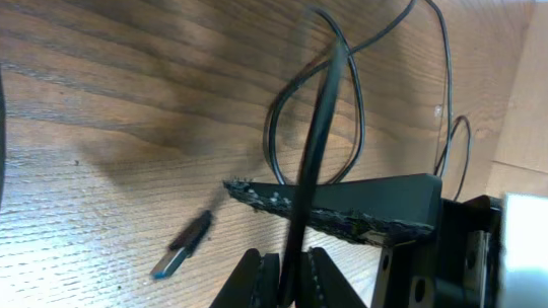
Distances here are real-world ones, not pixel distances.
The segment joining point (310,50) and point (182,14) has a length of 0.103 m.
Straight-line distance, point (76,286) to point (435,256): 0.159 m.
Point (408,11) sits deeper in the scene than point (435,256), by 0.219 m.
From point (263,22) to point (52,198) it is 0.145 m.
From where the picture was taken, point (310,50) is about 0.237 m away.
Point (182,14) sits 0.163 m from the camera.
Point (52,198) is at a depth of 0.142 m.
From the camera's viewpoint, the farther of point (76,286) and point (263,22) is point (263,22).
